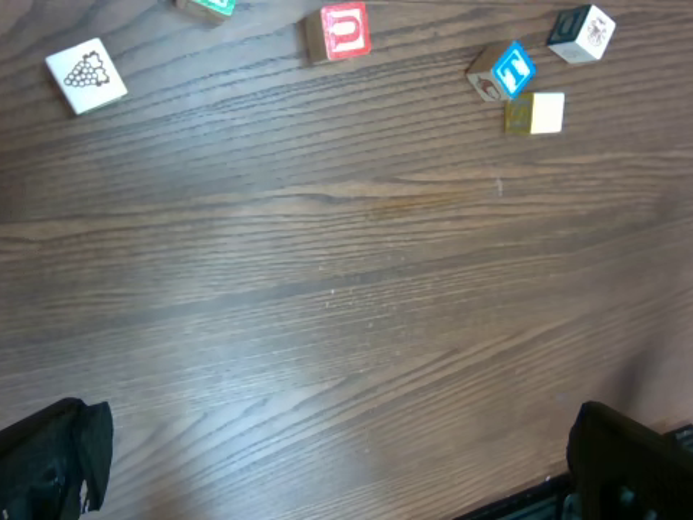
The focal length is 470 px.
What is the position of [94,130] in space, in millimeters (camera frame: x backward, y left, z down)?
(-274, 152, -78)

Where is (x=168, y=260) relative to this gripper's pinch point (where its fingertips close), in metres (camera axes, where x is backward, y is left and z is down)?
(-0.217, 0.115, -0.033)

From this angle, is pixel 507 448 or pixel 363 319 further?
pixel 507 448

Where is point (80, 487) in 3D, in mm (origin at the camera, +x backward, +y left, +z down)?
(-86, 51, 43)

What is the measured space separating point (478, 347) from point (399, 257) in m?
0.134

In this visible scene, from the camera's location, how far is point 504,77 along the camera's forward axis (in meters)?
0.347

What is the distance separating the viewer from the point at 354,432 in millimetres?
418

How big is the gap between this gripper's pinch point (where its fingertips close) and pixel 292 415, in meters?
0.309

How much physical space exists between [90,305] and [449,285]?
28.4 centimetres

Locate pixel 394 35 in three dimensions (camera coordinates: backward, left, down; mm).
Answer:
(-336, -34, -160)

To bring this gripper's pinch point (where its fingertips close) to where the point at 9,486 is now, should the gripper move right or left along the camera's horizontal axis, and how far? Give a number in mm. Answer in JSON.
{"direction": "left", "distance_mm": 44}

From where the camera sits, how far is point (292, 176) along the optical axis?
332mm

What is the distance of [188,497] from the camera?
0.368m

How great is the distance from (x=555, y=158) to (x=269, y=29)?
0.897 ft

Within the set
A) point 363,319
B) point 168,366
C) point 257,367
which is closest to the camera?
point 168,366

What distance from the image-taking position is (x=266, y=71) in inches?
12.05

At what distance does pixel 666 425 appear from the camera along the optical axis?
24.63 inches

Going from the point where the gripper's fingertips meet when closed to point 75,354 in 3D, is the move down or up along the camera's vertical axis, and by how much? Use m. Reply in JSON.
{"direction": "down", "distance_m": 0.030}

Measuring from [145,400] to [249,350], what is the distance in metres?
0.082

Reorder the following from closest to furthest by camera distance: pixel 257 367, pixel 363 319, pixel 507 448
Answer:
pixel 257 367, pixel 363 319, pixel 507 448

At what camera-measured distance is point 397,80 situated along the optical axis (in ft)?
1.133

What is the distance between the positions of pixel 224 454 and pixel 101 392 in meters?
0.111

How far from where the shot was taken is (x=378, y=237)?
37.5 centimetres

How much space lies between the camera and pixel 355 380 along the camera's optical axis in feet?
1.324

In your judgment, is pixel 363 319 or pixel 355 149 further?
pixel 363 319

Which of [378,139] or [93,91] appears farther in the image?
[378,139]
